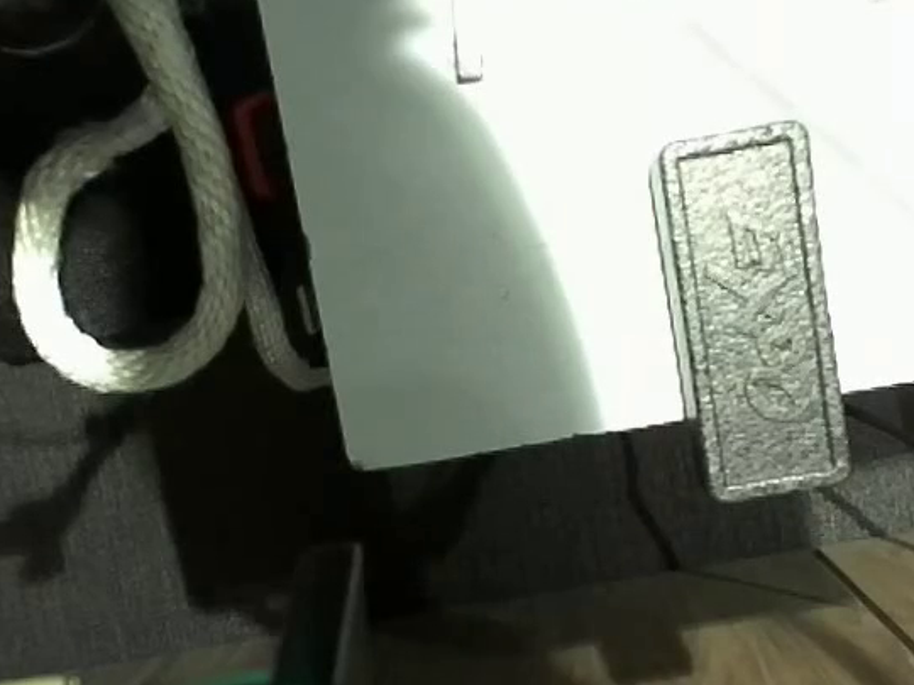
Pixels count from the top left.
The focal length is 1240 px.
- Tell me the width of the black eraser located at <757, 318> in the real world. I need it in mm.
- roughly 54 millimeters
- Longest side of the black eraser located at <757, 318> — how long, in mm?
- That's around 128 millimeters.
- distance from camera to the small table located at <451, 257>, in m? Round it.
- Close to 0.45 meters.
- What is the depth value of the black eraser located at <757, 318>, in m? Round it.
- It's roughly 0.44 meters from the lens.
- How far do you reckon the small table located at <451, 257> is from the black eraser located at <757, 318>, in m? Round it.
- ~0.11 meters
